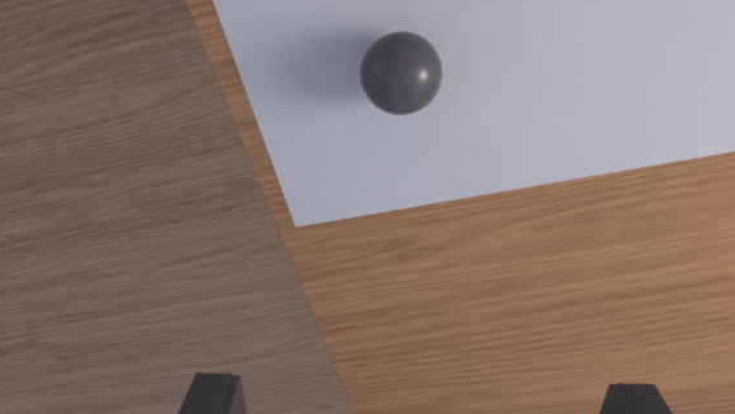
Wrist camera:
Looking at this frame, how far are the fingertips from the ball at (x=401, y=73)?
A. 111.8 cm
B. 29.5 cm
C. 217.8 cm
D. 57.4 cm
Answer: B. 29.5 cm
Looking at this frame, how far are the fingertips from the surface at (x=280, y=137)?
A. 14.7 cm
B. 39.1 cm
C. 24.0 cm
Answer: B. 39.1 cm
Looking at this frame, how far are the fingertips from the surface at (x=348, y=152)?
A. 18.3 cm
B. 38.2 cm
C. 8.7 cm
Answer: B. 38.2 cm
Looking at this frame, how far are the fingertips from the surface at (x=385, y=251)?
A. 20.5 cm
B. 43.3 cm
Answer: B. 43.3 cm
